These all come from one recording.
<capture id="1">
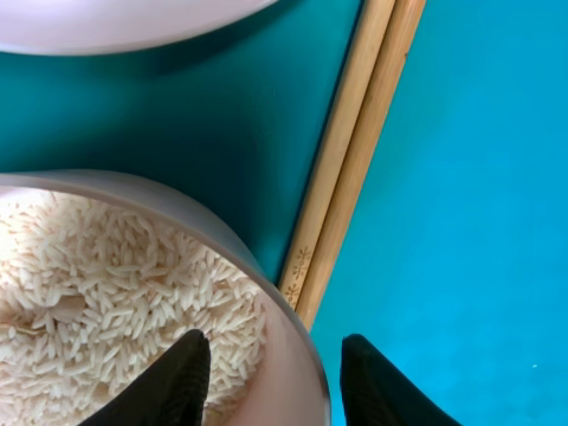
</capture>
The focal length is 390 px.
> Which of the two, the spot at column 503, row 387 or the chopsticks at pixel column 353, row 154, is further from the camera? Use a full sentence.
Checking the spot at column 503, row 387 against the chopsticks at pixel column 353, row 154, the farther from the camera turns out to be the spot at column 503, row 387.
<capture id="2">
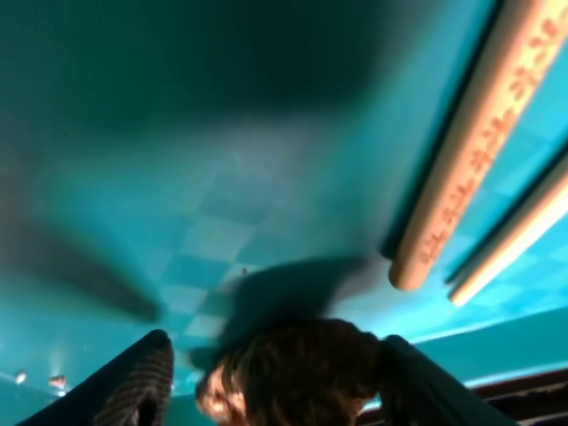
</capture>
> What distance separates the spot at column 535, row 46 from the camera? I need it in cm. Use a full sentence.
From the viewpoint of this photo, the spot at column 535, row 46 is 4.5 centimeters away.
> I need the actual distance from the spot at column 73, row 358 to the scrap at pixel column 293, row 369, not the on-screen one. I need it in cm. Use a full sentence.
A straight line from the spot at column 73, row 358 to the scrap at pixel column 293, row 369 would be 6.8 centimeters long.
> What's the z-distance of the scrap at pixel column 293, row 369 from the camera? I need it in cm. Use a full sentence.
The distance between the lens and the scrap at pixel column 293, row 369 is 8.3 centimeters.
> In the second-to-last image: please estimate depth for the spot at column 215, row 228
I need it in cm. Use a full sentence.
The estimated depth of the spot at column 215, row 228 from the camera is 10.3 centimeters.
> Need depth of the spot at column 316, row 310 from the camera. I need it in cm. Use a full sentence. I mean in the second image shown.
Looking through the camera, the spot at column 316, row 310 is about 10.4 centimeters away.
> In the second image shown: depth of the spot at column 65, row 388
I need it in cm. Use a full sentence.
Looking through the camera, the spot at column 65, row 388 is about 12.4 centimeters away.
